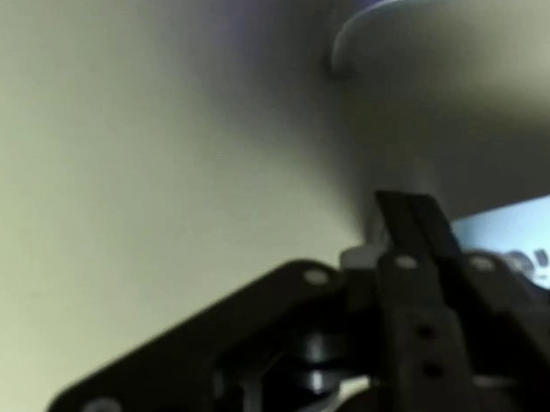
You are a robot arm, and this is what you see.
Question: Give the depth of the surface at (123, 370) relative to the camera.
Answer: Its depth is about 0.10 m.

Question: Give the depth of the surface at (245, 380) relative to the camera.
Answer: Its depth is about 0.10 m.

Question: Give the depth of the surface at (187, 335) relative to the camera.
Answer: Its depth is about 0.10 m.

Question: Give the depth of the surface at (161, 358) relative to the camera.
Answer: Its depth is about 0.10 m.

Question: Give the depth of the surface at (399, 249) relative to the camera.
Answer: Its depth is about 0.13 m.

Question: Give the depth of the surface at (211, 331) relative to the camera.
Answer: Its depth is about 0.10 m.

